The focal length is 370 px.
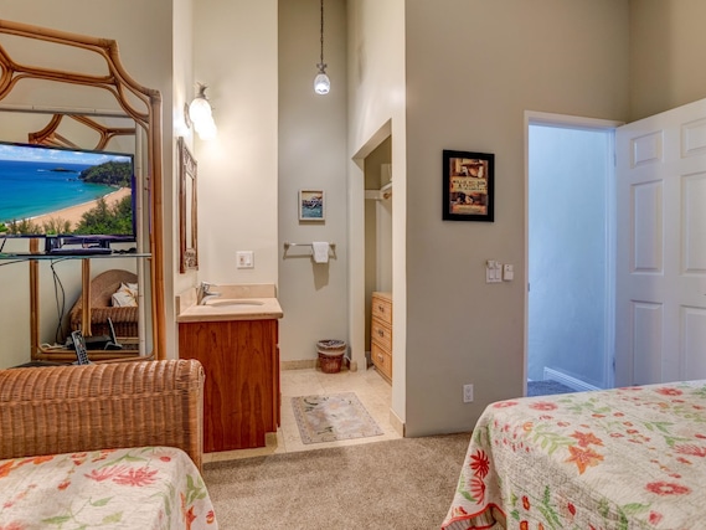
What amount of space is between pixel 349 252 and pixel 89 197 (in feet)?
8.48

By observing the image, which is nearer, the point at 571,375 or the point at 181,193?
the point at 181,193

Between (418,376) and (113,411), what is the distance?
1.64m

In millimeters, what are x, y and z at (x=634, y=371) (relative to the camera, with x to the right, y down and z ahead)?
(1919, 727, 2538)

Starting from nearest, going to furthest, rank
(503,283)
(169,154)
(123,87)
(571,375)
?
1. (123,87)
2. (169,154)
3. (503,283)
4. (571,375)

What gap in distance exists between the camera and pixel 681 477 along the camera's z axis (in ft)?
2.60

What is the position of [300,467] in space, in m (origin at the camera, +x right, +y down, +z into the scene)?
(-0.28, 1.09, 1.99)

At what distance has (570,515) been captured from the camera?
85 cm

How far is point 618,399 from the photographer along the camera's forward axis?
1.23 meters

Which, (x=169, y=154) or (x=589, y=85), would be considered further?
(x=589, y=85)

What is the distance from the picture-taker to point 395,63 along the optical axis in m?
2.44

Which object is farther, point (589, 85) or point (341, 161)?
point (341, 161)

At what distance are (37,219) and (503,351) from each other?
250 centimetres

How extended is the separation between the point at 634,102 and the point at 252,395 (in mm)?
3288

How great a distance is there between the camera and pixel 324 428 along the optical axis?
8.04ft

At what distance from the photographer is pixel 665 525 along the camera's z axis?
68 cm

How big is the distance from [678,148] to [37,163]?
328 cm

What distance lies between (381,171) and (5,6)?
9.75 ft

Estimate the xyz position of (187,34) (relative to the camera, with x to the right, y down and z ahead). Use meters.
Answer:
(-1.15, -1.60, 2.56)

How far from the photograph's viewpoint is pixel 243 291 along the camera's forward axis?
2998 mm

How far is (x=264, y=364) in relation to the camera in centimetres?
219

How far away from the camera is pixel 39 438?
1084mm

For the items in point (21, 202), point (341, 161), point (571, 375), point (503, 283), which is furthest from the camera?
point (341, 161)
